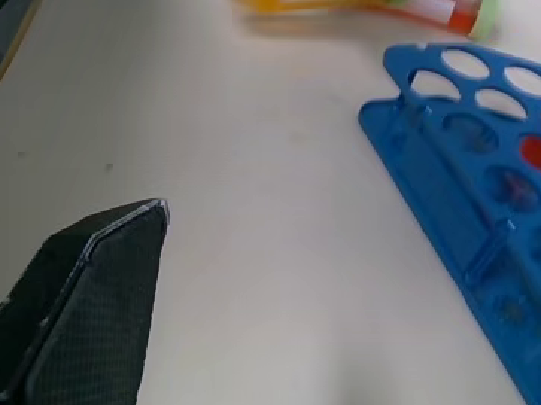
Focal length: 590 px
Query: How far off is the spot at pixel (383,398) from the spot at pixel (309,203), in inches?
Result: 3.8 inches.
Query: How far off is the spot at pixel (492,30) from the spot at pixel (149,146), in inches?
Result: 10.8 inches.
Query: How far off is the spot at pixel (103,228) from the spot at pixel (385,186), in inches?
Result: 9.0 inches.
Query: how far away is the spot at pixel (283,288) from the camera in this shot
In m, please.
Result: 0.244 metres.
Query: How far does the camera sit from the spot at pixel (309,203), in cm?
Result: 27.9 centimetres.
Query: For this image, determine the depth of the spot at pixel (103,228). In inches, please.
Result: 3.2 inches.
